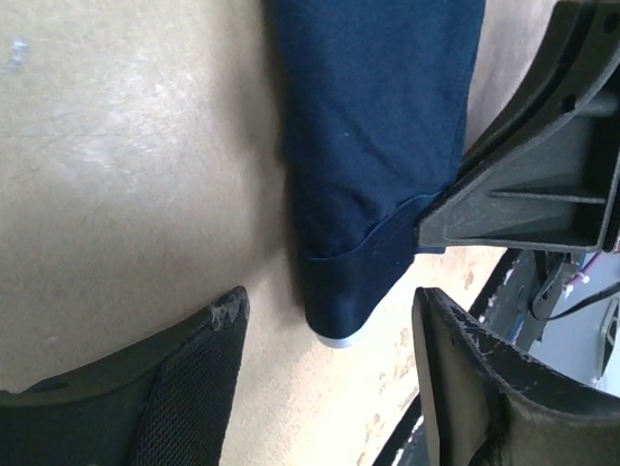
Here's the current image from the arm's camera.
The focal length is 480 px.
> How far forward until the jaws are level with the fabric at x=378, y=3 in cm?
5.6 cm
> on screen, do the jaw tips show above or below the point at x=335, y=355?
above
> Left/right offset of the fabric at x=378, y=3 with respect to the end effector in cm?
1.2 cm right
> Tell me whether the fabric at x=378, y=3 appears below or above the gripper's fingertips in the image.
above
